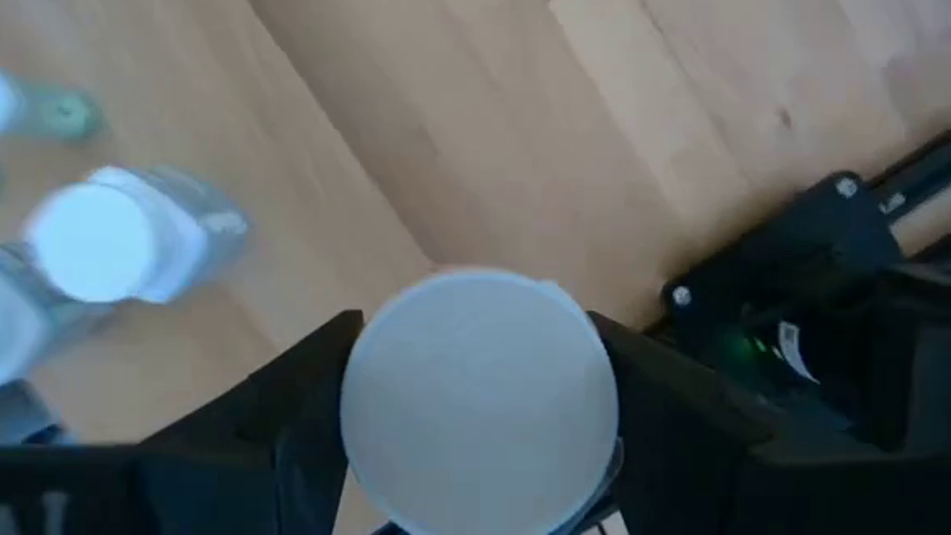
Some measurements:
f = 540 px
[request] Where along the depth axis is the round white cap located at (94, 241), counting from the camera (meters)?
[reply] ~0.170 meters.
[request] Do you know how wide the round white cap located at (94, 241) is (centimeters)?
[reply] ~3.9 centimeters.
